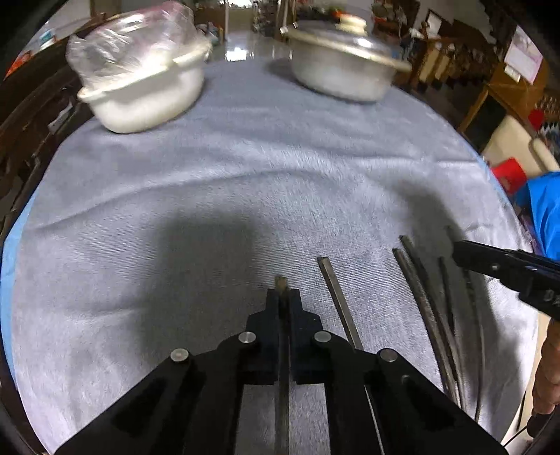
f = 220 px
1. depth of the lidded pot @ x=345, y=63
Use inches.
8.3 in
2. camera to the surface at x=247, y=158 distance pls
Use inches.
7.4 in
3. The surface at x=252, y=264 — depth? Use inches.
5.7 in
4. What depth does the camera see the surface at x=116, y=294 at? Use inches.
4.8 in
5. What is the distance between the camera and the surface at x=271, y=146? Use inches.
7.9 in
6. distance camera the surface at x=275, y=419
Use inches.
3.9 in
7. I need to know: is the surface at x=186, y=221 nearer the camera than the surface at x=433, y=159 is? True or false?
true
